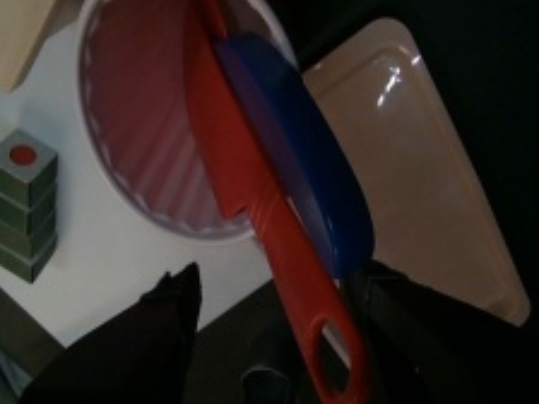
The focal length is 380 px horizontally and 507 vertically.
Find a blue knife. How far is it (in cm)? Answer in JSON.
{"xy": [304, 155], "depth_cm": 12.1}
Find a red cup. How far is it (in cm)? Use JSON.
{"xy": [172, 107], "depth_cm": 22.5}
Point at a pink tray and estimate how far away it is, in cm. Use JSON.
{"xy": [436, 169], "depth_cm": 25.7}
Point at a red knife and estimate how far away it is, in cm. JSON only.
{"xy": [277, 241], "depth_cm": 15.0}
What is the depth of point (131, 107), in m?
0.195
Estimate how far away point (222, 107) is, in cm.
18.9
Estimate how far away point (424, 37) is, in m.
0.224
